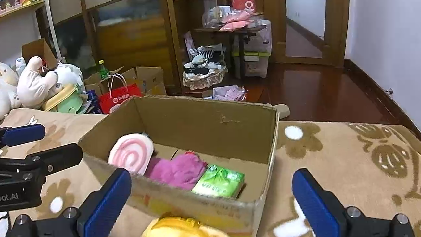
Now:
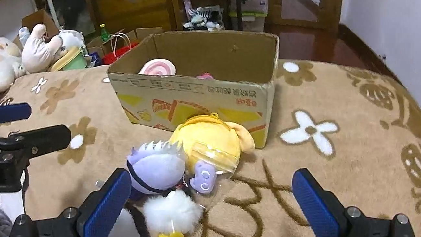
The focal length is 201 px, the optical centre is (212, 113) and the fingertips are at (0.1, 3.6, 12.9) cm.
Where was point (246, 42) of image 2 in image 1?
[238, 113]
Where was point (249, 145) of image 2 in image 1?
out of view
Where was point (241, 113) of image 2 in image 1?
[223, 220]
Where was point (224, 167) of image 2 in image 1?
out of view
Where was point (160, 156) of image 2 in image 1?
out of view
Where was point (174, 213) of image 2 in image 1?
out of view
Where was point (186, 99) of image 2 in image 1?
[159, 197]
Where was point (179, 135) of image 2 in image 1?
[151, 236]
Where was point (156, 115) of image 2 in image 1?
[131, 199]
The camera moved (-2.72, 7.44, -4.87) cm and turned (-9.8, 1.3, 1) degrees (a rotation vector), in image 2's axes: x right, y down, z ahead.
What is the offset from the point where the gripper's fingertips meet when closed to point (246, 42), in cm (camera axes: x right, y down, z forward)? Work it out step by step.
In image 1: (238, 113)
Lens distortion: too large to triangulate
Depth ≈ 32.1 cm
Right of the camera ≈ 5.7 cm
Down from the camera ≈ -12.0 cm
From the fingertips = (right, down, depth) - fingertips = (5.7, -12.0, 32.1) - (0.1, 3.6, 12.9) = (5.6, -15.6, 19.2) cm
Between the fingers? no
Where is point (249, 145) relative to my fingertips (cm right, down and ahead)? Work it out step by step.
In image 1: out of view, so can't triangulate
Depth ≈ 24.1 cm
Right of the camera ≈ 4.6 cm
Down from the camera ≈ 4.0 cm
From the fingertips = (right, down, depth) - fingertips = (4.6, 4.0, 24.1) - (0.1, 3.6, 12.9) = (4.5, 0.4, 11.2) cm
Between the fingers? no
